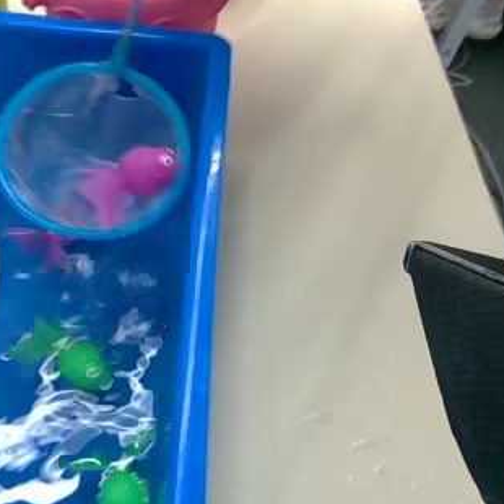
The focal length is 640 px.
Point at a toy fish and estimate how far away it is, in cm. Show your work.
Location: (145, 171)
Opposite edges: (91, 204), (173, 151)
Span in the image = sqrt((173 - 91)^2 + (204 - 151)^2) = 98 px
Real span: about 3.6 cm
Depth = focal length * real span / span in the image = 640 * 3.6 / 98 = 23.5 cm
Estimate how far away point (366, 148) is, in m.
0.348
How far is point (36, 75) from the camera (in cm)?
28.0
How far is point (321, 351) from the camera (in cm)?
25.8
